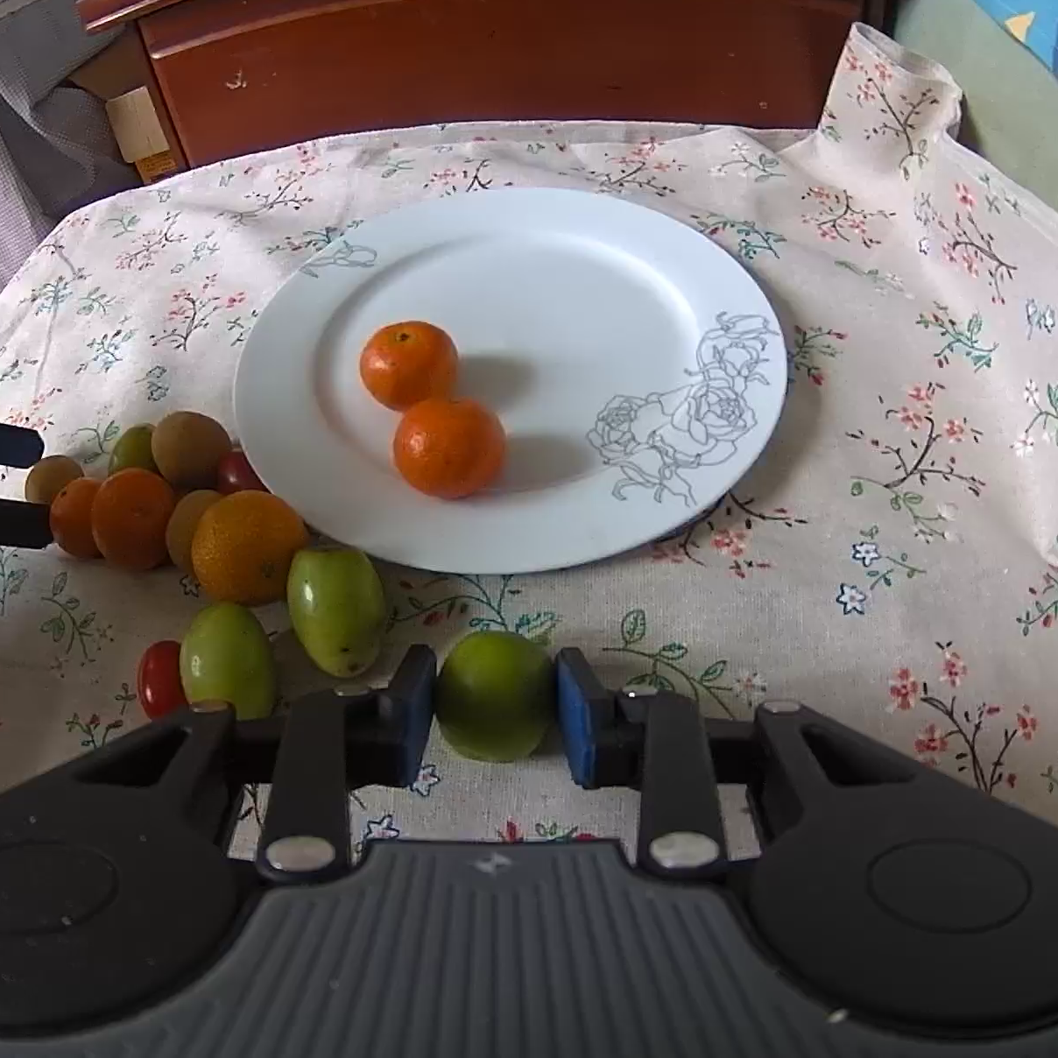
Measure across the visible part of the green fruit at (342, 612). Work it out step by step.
Physical size ≈ 2.6 cm
Edges: (289, 614), (386, 611)
Size in pixels = √((386 − 289)² + (614 − 611)²) = 97 px
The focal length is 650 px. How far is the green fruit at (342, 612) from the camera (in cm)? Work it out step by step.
Distance = focal length × physical size / size in pixels = 650 × 2.6 / 97 = 17.4 cm
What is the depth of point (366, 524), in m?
0.190
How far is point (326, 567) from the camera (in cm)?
16.8
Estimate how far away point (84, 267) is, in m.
0.347
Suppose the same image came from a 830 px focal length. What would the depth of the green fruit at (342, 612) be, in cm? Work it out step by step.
Distance = focal length × physical size / size in pixels = 830 × 2.6 / 97 = 22.2 cm
